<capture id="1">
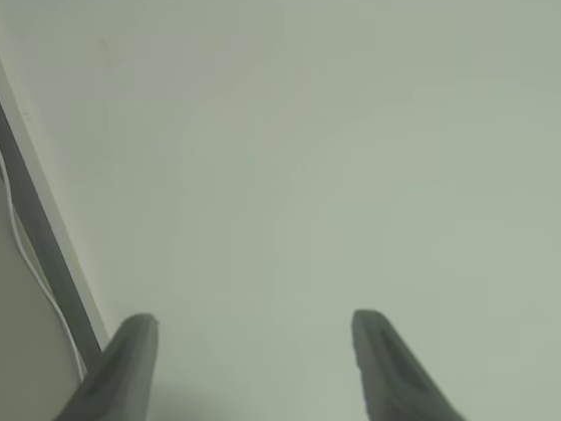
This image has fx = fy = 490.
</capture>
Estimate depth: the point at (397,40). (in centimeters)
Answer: 59.4 cm
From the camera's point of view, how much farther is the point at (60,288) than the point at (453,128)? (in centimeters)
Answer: 15.4 cm
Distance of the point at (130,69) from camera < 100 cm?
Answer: yep
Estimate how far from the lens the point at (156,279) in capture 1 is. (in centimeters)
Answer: 75.8 cm
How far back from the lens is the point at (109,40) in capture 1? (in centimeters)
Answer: 63.2 cm
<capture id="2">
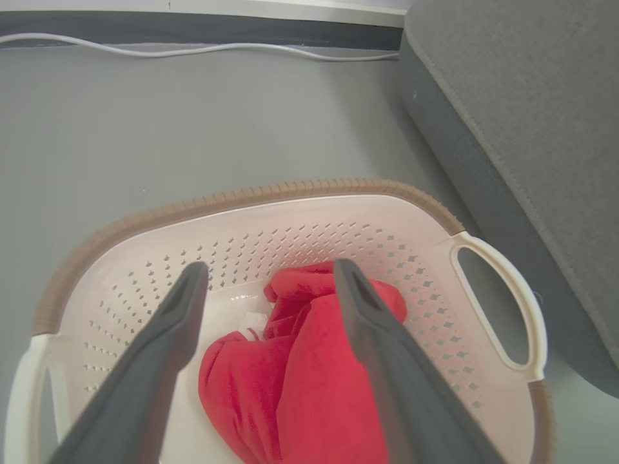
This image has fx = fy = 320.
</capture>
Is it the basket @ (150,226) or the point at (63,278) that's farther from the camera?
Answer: the basket @ (150,226)
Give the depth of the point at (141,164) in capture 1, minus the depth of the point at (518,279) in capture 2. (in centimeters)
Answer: 46.2 cm
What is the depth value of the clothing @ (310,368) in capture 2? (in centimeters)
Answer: 21.4 cm
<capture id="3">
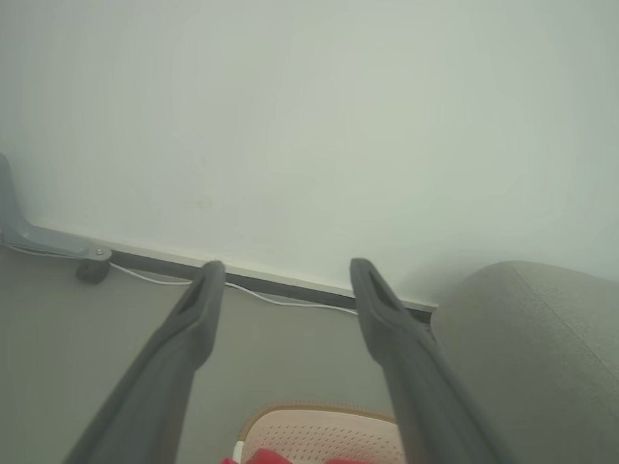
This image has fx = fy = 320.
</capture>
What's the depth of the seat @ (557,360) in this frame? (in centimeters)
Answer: 46.9 cm
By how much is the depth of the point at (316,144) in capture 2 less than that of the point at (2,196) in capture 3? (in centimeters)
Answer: 8.0 cm
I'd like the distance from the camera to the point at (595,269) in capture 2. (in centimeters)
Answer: 31.1 cm
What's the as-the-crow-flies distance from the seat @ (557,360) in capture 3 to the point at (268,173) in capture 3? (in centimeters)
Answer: 57.5 cm
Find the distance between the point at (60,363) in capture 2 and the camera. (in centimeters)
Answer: 14.0 cm
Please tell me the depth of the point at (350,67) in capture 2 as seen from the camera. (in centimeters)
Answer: 57.5 cm
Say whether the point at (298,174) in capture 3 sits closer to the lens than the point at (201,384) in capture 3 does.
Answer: nope
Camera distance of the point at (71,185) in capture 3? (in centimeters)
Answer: 60.4 cm
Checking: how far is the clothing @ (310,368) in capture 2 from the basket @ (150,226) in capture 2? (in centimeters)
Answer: 14.1 cm
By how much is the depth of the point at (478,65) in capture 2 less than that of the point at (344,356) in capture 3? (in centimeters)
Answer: 34.8 cm
